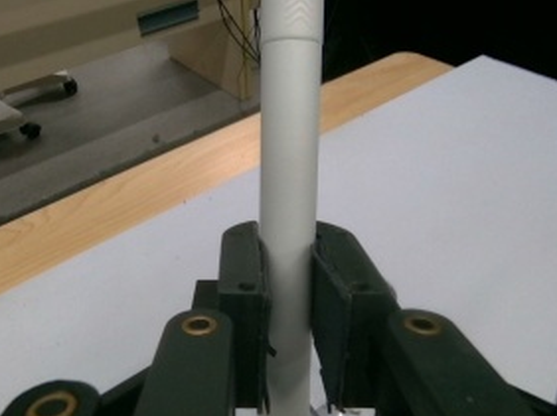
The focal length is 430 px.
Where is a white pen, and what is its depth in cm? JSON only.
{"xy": [289, 146], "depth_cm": 9.0}
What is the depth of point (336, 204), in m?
0.33
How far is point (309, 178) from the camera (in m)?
0.09
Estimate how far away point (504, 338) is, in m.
0.24
